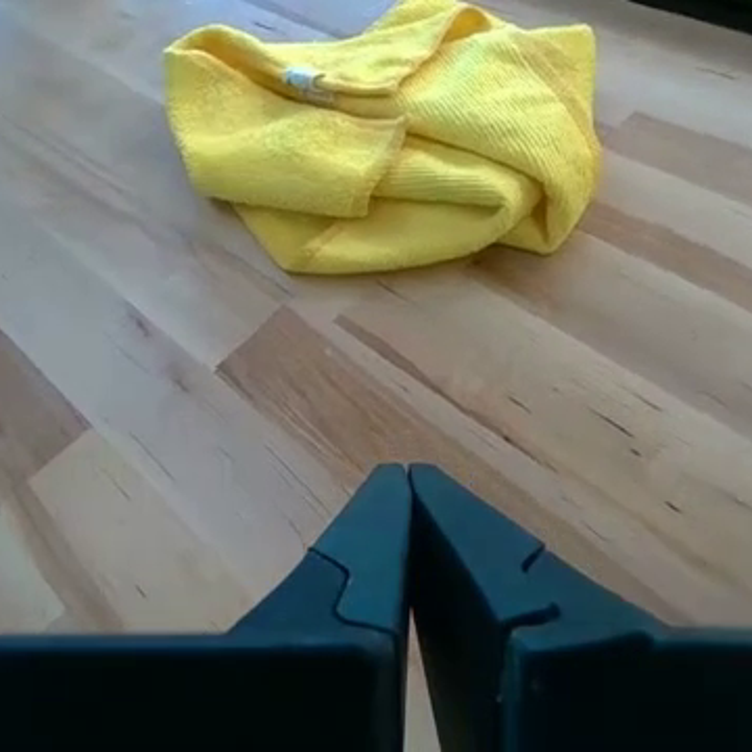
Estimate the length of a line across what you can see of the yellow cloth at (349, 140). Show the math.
Real size ≈ 16.5 cm
Endpoints: (184, 158), (589, 114)
Size in pixels = √((589 - 184)² + (158 - 114)²) = 407 px
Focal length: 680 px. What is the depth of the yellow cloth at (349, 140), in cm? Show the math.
Distance = focal length · real size / size in pixels = 680 · 16.5 / 407 = 27.6 cm
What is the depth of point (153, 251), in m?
0.292
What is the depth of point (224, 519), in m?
0.220
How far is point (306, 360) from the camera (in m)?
0.248
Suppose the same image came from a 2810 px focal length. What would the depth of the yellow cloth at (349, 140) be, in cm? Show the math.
Distance = focal length · real size / size in pixels = 2810 · 16.5 / 407 = 113.9 cm
